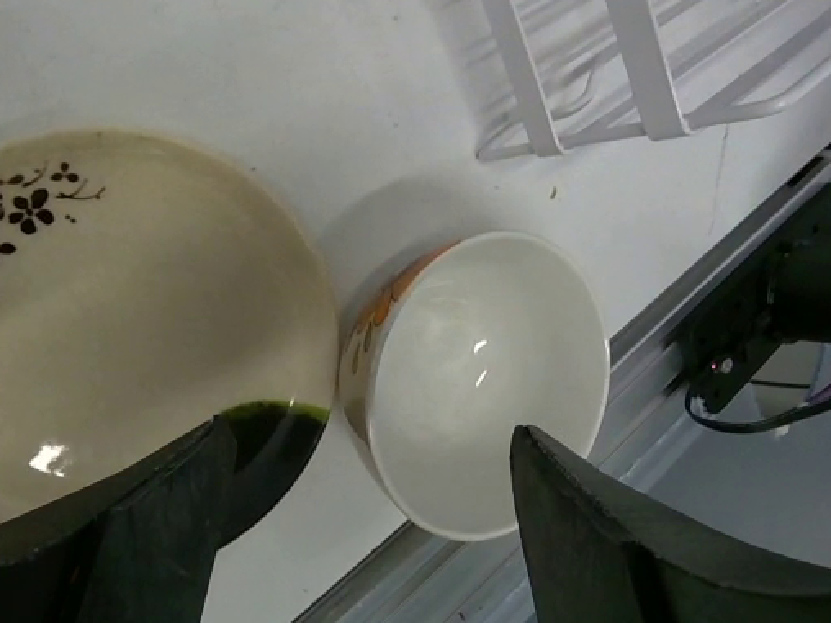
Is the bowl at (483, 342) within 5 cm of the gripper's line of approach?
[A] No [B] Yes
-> A
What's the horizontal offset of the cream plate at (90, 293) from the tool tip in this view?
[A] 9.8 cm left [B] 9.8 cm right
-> A
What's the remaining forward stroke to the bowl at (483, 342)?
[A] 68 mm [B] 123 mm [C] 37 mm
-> B
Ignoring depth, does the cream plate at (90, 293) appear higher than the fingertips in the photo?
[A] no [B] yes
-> B
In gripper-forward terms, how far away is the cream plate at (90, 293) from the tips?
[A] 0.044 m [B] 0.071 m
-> B
